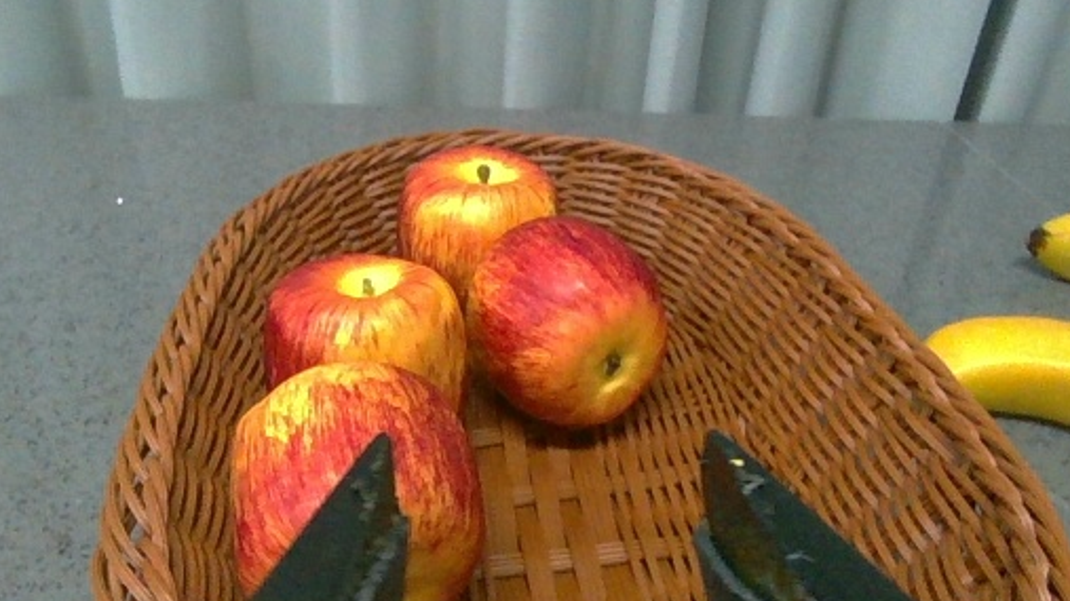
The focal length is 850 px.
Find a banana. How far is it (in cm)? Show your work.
Position in the image: (1030, 365)
Edges: (1023, 415), (1046, 317)
Size in pixels = sqrt((1046 - 1023)**2 + (415 - 317)**2) = 101 px
Actual size ~ 4.1 cm
Depth = focal length * actual size / size in pixels = 850 * 4.1 / 101 = 34.5 cm
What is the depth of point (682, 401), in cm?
32.9
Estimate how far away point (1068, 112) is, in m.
0.667
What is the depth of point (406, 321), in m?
0.259
